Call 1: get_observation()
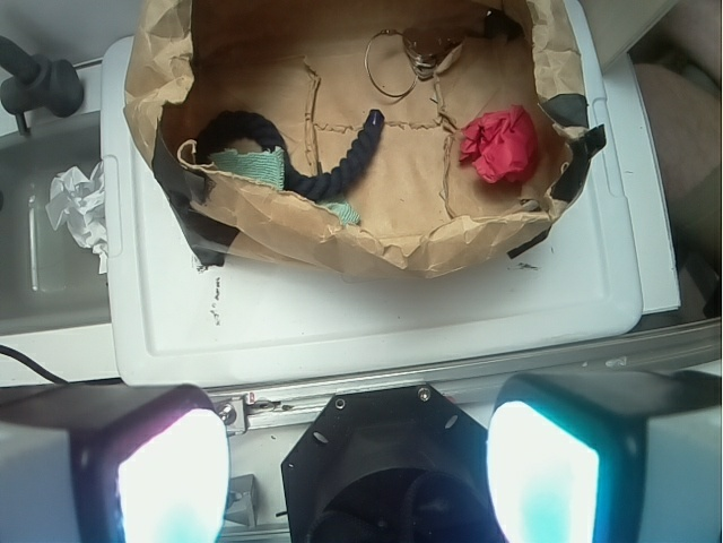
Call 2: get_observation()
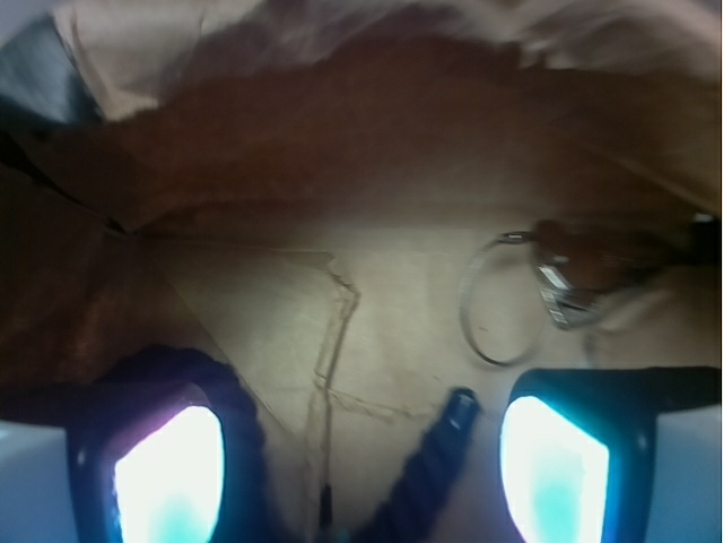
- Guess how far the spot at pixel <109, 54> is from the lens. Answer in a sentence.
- The photo places the spot at pixel <109, 54> at a depth of 62 mm.
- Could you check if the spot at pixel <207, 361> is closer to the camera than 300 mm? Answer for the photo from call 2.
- yes
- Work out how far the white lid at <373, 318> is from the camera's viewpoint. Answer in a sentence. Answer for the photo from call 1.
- The white lid at <373, 318> appears at a camera distance of 282 mm.
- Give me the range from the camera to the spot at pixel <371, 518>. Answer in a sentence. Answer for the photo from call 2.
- The depth of the spot at pixel <371, 518> is 128 mm.
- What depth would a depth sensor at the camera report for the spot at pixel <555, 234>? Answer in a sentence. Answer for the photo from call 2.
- The photo places the spot at pixel <555, 234> at a depth of 148 mm.
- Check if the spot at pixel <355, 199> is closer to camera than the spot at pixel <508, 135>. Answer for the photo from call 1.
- no
